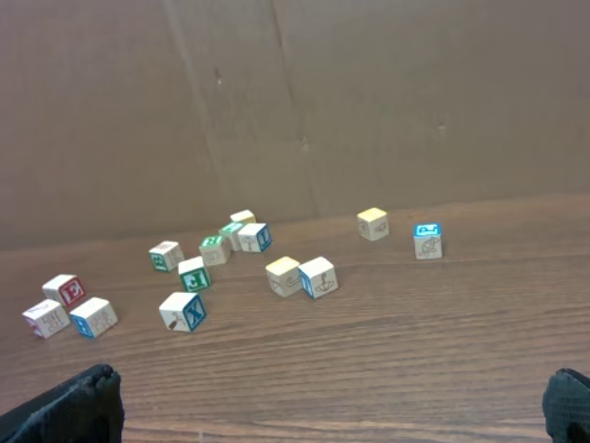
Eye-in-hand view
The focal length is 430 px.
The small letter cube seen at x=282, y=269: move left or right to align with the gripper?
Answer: right
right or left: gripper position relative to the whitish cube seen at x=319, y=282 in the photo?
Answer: right
